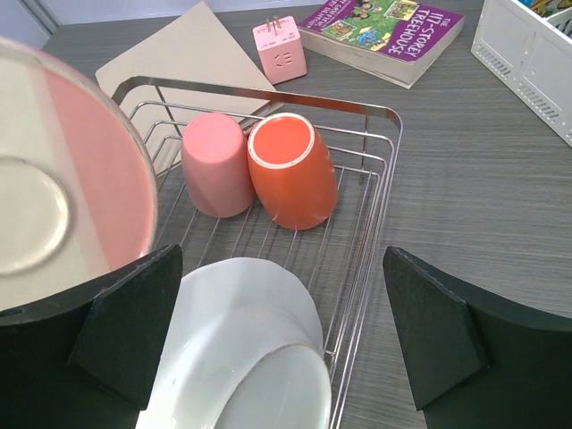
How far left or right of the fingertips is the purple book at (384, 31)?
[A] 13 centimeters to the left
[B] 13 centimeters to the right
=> B
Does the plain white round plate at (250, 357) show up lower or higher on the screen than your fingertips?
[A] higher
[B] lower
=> B
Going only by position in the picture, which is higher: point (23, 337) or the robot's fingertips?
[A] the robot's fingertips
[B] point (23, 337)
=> A
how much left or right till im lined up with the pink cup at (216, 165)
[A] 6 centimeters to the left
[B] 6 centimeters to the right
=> A
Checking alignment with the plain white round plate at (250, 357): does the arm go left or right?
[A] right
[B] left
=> B
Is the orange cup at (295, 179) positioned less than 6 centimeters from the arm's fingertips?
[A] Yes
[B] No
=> B
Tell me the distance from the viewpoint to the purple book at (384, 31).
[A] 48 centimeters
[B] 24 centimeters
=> A
